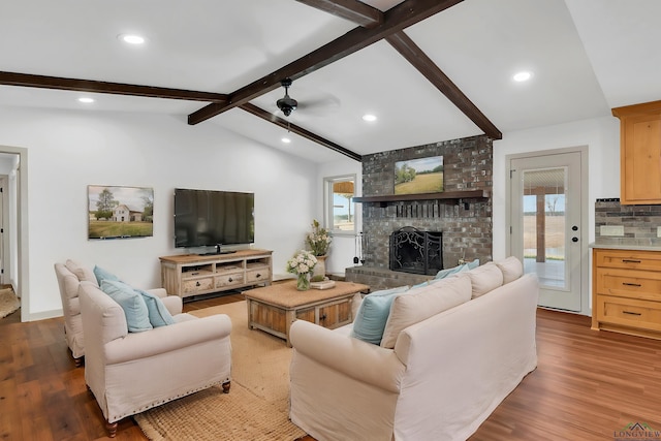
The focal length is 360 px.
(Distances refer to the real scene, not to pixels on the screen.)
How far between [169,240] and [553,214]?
5.46m

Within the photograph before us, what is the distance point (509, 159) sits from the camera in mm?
5012

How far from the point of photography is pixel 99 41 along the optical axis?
2941 millimetres

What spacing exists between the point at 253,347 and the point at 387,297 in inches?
77.8

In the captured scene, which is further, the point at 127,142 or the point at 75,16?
the point at 127,142

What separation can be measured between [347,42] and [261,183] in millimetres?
3821

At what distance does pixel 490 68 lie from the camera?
3.61 m

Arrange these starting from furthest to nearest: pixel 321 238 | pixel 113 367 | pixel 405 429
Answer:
pixel 321 238 > pixel 113 367 > pixel 405 429

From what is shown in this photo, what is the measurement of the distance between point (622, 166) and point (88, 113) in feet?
21.3

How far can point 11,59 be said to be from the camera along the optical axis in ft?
10.2

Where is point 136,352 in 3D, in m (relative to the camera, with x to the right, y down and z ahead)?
(-1.13, 0.77, 2.10)

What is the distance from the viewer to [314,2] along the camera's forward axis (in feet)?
8.13

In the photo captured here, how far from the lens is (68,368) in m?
3.04

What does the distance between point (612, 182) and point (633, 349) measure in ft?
6.34

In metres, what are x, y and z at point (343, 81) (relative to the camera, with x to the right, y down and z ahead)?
(0.15, -1.64, 4.23)

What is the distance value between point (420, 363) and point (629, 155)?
382cm

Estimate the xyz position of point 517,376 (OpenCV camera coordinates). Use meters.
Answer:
(1.40, 1.16, 2.68)

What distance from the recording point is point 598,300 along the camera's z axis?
390 cm

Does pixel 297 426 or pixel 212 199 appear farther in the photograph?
pixel 212 199

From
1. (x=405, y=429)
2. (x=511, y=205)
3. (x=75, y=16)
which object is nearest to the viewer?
(x=405, y=429)

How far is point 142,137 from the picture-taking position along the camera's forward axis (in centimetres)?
525

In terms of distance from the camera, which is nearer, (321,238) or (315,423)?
(315,423)

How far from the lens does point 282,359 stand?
318cm
